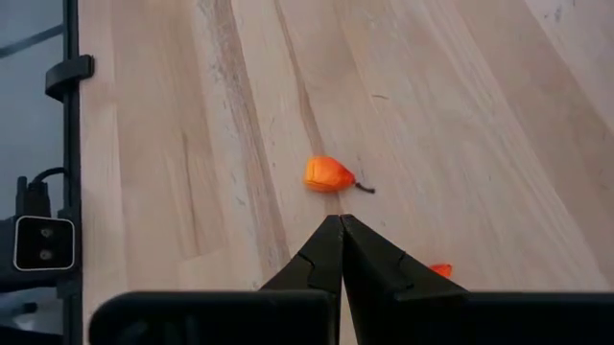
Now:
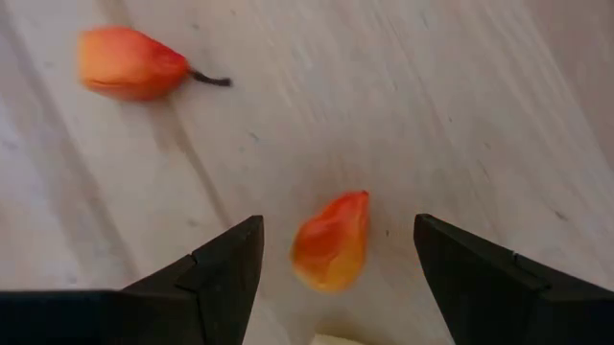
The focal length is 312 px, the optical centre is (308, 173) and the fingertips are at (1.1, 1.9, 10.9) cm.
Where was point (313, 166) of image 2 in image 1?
[416, 245]
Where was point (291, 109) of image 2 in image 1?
[407, 212]
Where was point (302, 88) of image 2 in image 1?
[415, 202]
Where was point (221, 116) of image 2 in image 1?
[366, 208]
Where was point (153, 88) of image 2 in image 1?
[335, 188]
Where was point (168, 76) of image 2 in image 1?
[345, 183]
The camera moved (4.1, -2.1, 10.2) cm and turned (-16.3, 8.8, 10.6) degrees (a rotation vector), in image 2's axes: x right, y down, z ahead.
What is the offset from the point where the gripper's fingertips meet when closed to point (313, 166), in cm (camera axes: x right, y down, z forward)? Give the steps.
Match in image 1: (416, 245)
Lens distortion: small
Without the rotation = (416, 245) rotated by (16.3, -8.8, -10.6) degrees = (366, 139)
Shift in x = 366 − 313 = 53 px
Pixels from centre = 366 − 308 = 58 px
Depth = (focal length × move right − pixels from centre × move ahead) ÷ shift = (312 × 4.1 − 58 × 10.2) ÷ 53 = (1279.2 − 591.6) ÷ 53 = 687.6 ÷ 53 = 13.0 cm
Right of the camera = (x − centre x) × depth ÷ focal length = (313 − 308) × 13.0 ÷ 312 = 0.2 cm
Down from the camera = (y − centre y) × depth ÷ focal length = (166 − 173) × 13.0 ÷ 312 = -0.3 cm
Offset = (right, down, depth) − fingertips = (0.2, -0.3, 13.0) − (1.1, 1.9, 10.9) = (-0.9, -2.2, 2.1) cm
Between the fingers? no
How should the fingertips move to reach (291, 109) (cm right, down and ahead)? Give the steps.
Match in image 1: (407, 212)
Lens distortion: small
Without the rotation = (407, 212) rotated by (16.3, -8.8, -10.6) degrees = (354, 109)
Shift in x = 354 − 291 = 63 px
Pixels from centre = 354 − 308 = 46 px
Depth = (focal length × move right − pixels from centre × move ahead) ÷ shift = (312 × 4.1 − 46 × 10.2) ÷ 63 = (1279.2 − 469.2) ÷ 63 = 810 ÷ 63 = 12.9 cm
Right of the camera = (x − centre x) × depth ÷ focal length = (291 − 308) × 12.9 ÷ 312 = -0.7 cm
Down from the camera = (y − centre y) × depth ÷ focal length = (109 − 173) × 12.9 ÷ 312 = -2.6 cm
Offset = (right, down, depth) − fingertips = (-0.7, -2.6, 12.9) − (1.1, 1.9, 10.9) = (-1.8, -4.5, 2.0) cm
Between the fingers? no
